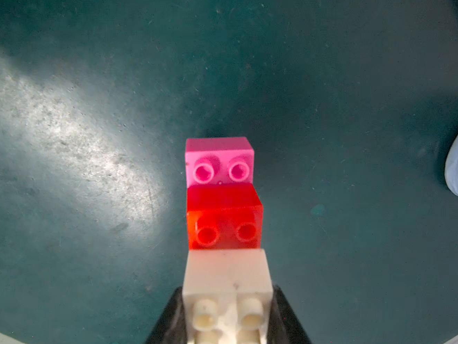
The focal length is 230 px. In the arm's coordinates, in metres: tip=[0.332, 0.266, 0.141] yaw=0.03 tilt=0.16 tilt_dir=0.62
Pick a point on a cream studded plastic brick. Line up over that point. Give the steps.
Cream studded plastic brick: at (227, 282)
Where the gripper would land: (221, 301)
Gap right in the image ≈ 0.001 m
Gap up in the image ≈ 0.013 m
Image right, in the arm's axes = (cos(yaw), sin(yaw)) = (cos(0.03), sin(0.03)) = (1.000, 0.030)
Image up, in the arm's axes = (-sin(yaw), cos(yaw)) = (-0.030, 1.000)
Move = gap right · image right + gap up · image up = 0.001 · (1.000, 0.030) + 0.013 · (-0.030, 1.000) = (0.001, 0.013) m
New position = tip + move = (0.332, 0.266) + (0.001, 0.013) = (0.333, 0.279) m
Distance to move = √(0.001² + 0.013²) = 0.013 m
Lined up already (within 0.02 m)? 0.013 < 0.02, so yes
